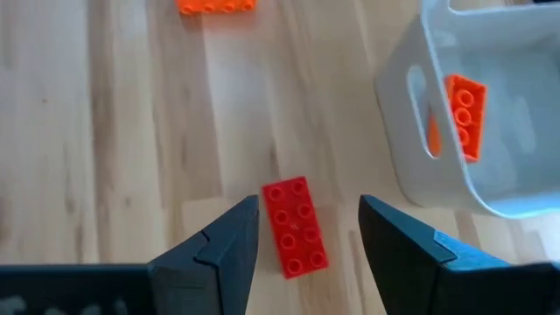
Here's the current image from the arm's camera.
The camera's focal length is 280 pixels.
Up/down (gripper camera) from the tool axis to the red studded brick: down
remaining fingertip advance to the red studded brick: 6.7cm
